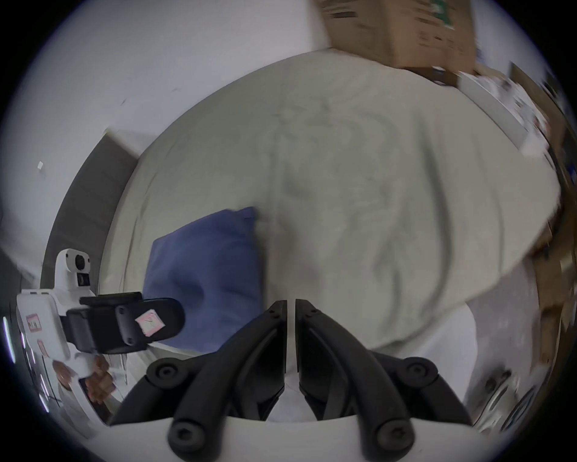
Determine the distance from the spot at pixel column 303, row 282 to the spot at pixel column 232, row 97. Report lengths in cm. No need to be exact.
Estimated: 73 cm.
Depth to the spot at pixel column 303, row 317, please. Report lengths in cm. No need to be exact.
Roughly 8 cm.
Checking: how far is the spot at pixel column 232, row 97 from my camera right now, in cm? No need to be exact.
53 cm or so.
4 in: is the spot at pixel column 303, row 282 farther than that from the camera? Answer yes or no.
Yes.
